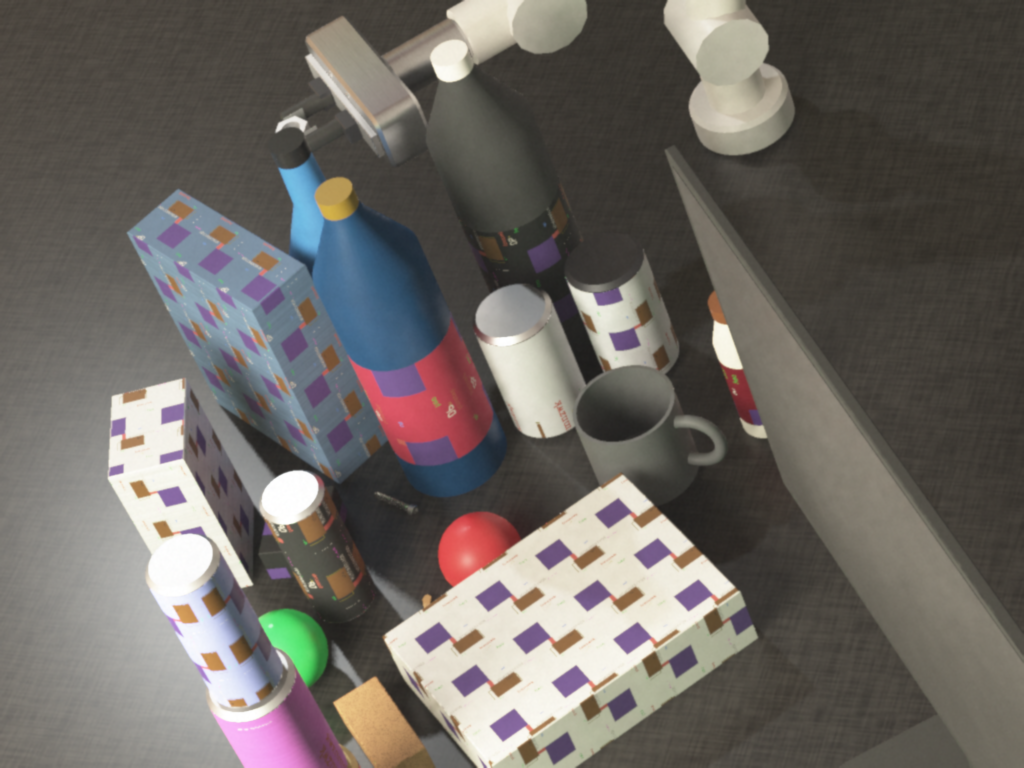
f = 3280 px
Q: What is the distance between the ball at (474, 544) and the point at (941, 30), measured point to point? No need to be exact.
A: ~0.7 metres
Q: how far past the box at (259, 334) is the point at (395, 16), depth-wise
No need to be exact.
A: ~0.5 metres
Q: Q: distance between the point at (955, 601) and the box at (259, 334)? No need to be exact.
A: ~0.8 metres
